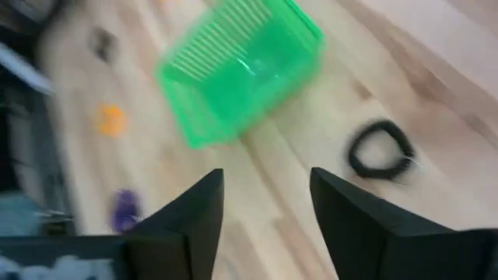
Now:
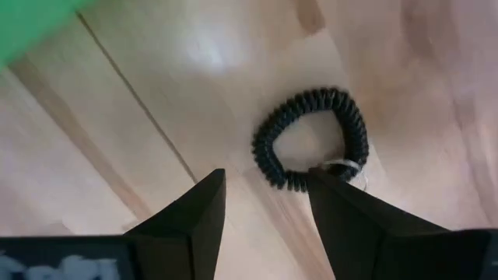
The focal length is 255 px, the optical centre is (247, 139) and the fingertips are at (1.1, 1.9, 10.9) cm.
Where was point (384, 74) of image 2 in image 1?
[412, 112]
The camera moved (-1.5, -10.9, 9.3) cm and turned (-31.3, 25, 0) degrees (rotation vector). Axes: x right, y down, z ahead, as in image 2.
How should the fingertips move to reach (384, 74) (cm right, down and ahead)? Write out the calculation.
In image 1: (412, 112)
Lens distortion: small
With the camera's turn undone = (412, 112) rotated by (31.3, -25, 0) degrees = (299, -36)
Disparity in y = -36 − 74 = -110 px
Pixels from centre = -36 − 139 = -175 px
Depth = (focal length × move down − pixels from centre × move ahead) ÷ disparity = (255 × (-10.9) − (-175) × 9.3) ÷ (-110) = (-2779.5 − (-1627.5)) ÷ (-110) = -1152 ÷ (-110) = 10.5 cm
Right of the camera = (x − centre x) × depth ÷ focal length = (384 − 247) × 10.5 ÷ 255 = 5.6 cm
Down from the camera = (y − centre y) × depth ÷ focal length = (74 − 139) × 10.5 ÷ 255 = -2.7 cm
From the fingertips = (right, down, depth) − fingertips = (5.6, -2.7, 10.5) − (1.1, 1.9, 10.9) = (4.5, -4.6, -0.4) cm
Would the fingertips close on that exact spot? no
